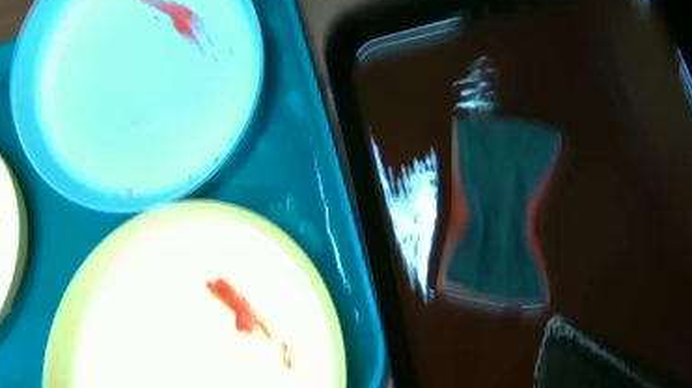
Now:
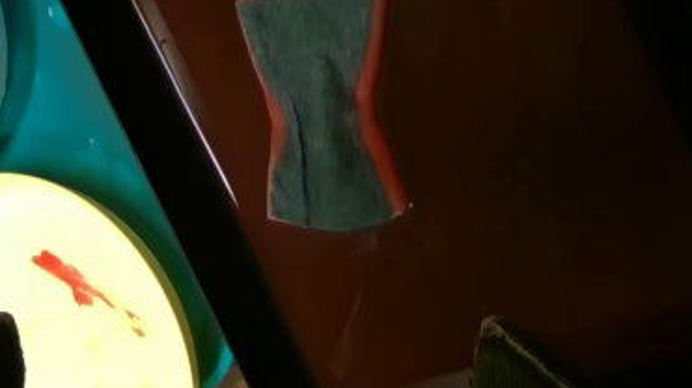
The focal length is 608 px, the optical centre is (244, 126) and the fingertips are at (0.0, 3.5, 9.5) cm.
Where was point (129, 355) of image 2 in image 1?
[273, 383]
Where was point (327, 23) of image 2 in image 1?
[525, 148]
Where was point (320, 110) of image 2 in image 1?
[507, 207]
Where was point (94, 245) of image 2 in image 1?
[271, 279]
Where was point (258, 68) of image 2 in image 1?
[457, 169]
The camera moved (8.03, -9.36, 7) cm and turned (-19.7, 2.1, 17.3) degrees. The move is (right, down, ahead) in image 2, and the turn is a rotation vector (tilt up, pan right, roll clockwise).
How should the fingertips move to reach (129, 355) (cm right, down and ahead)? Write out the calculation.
In image 1: (273, 383)
Lens distortion: small
With the camera's turn undone = (273, 383) rotated by (19.7, -2.1, -17.3) degrees = (289, 148)
Shift in y = 148 - 355 = -207 px
Pixels from centre = 148 - 126 = 22 px
Depth = (focal length * move down - pixels from centre * move ahead) / shift = (608 * (-9.36) - 22 * 7) / (-207) = (-5690.88 - 154) / (-207) = -5844.88 / (-207) = 28.2 cm
Right of the camera = (x - centre x) * depth / focal length = (129 - 244) * 28.2 / 608 = -5.3 cm
Down from the camera = (y - centre y) * depth / focal length = (355 - 126) * 28.2 / 608 = 10.6 cm
Offset = (right, down, depth) - fingertips = (-5.3, 10.6, 28.2) - (0.0, 3.5, 9.5) = (-5.3, 7.1, 18.7) cm
Between the fingers? no
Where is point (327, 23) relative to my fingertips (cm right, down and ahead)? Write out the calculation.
In image 1: (525, 148)
Lens distortion: small
With the camera's turn undone = (525, 148) rotated by (19.7, -2.1, -17.3) degrees = (479, -151)
Shift in y = -151 - 23 = -174 px
Pixels from centre = -151 - 126 = -277 px
Depth = (focal length * move down - pixels from centre * move ahead) / shift = (608 * (-9.36) - (-277) * 7) / (-174) = (-5690.88 - (-1939)) / (-174) = -3751.88 / (-174) = 21.6 cm
Right of the camera = (x - centre x) * depth / focal length = (327 - 244) * 21.6 / 608 = 2.9 cm
Down from the camera = (y - centre y) * depth / focal length = (23 - 126) * 21.6 / 608 = -3.7 cm
Offset = (right, down, depth) - fingertips = (2.9, -3.7, 21.6) - (0.0, 3.5, 9.5) = (2.9, -7.2, 12.1) cm
Between the fingers? no
